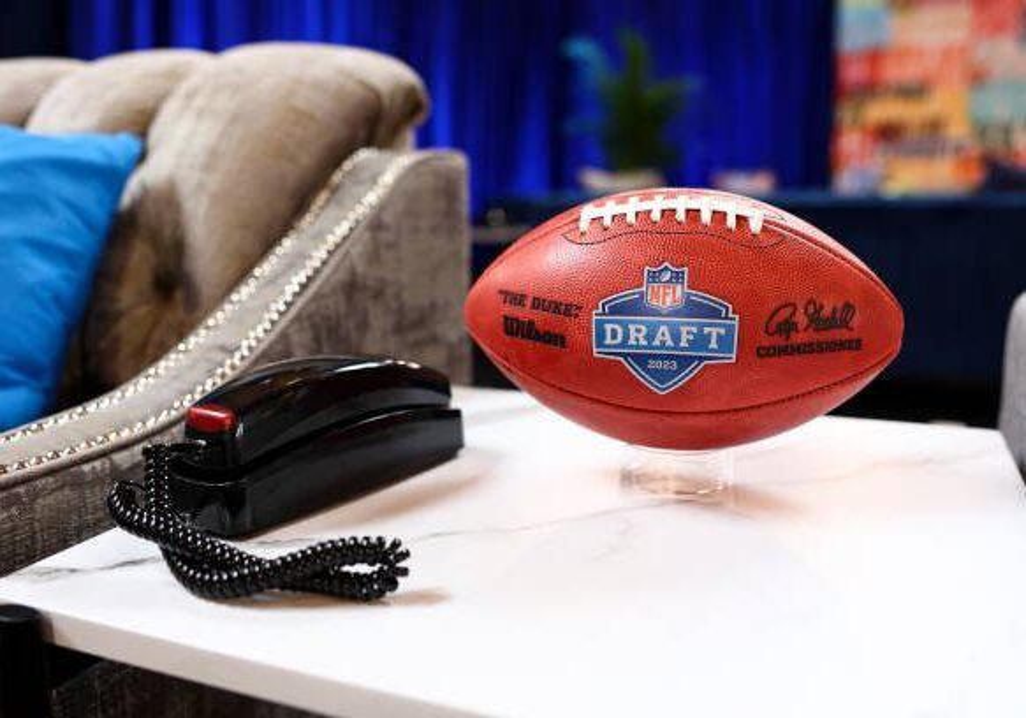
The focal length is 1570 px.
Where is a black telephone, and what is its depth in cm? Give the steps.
Position in the image: (291, 472)
Endpoints: (139, 535), (449, 398)
Size in the image = √((449 - 139)² + (535 - 398)²) = 339 px
Actual size ≈ 21.0 cm
Distance = focal length × actual size / size in the image = 1570 × 21.0 / 339 = 97.3 cm
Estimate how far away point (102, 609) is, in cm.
86.5
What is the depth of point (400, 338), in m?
1.417
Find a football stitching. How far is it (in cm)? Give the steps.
Position in the image: (673, 208)
Endpoints: (581, 210), (764, 213)
Size in the image = √((764 - 581)² + (213 - 210)²) = 183 px
Actual size ≈ 11.8 cm
Distance = focal length × actual size / size in the image = 1570 × 11.8 / 183 = 101.2 cm
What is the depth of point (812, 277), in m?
0.995
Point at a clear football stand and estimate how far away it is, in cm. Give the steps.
Position in the image: (680, 474)
Endpoints: (622, 468), (732, 477)
Size in the image = √((732 - 622)² + (477 - 468)²) = 110 px
Actual size ≈ 7.5 cm
Distance = focal length × actual size / size in the image = 1570 × 7.5 / 110 = 107.0 cm
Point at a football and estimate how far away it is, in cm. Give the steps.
Position in the image: (683, 319)
Endpoints: (465, 308), (901, 329)
Size in the image = √((901 - 465)² + (329 - 308)²) = 437 px
Actual size ≈ 27.7 cm
Distance = focal length × actual size / size in the image = 1570 × 27.7 / 437 = 99.5 cm
